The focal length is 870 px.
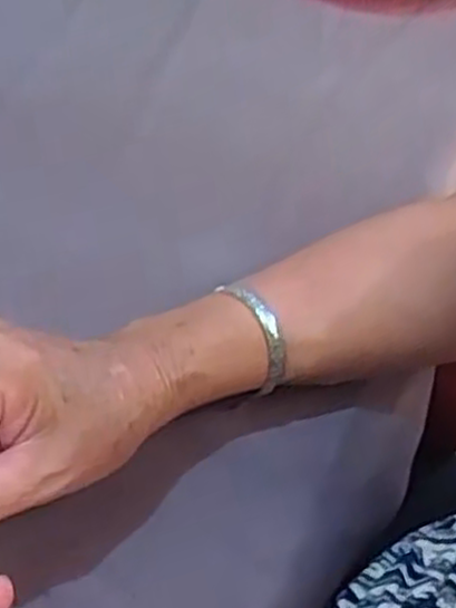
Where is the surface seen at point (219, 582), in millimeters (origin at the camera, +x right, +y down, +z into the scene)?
(-4, 123, 373)

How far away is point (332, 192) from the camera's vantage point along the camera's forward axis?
56.5 centimetres

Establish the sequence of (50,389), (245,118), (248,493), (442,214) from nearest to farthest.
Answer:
(50,389) → (248,493) → (442,214) → (245,118)

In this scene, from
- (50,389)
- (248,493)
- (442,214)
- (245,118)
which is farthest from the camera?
(245,118)

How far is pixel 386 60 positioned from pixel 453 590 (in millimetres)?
397

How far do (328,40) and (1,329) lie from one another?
392 millimetres

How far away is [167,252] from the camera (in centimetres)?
52.4

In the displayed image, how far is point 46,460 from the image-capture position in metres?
0.330

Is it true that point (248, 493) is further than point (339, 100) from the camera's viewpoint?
No

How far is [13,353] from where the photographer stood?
12.86 inches

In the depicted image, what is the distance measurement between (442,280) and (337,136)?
0.187 meters

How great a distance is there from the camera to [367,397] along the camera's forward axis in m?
0.446

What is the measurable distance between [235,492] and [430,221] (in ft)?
0.549

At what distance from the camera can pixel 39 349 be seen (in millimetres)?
336

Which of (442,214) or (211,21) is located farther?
(211,21)

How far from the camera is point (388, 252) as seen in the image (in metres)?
0.434

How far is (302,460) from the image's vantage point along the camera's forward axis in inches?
16.62

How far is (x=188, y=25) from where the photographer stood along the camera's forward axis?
64.8 centimetres

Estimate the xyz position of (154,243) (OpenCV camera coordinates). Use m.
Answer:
(-0.043, -0.034, 0.521)

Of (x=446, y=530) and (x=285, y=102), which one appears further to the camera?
(x=285, y=102)

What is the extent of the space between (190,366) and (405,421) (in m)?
0.139

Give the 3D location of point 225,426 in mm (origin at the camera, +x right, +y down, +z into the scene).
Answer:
(-1, 60, 421)

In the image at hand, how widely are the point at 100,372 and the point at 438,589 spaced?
0.565ft
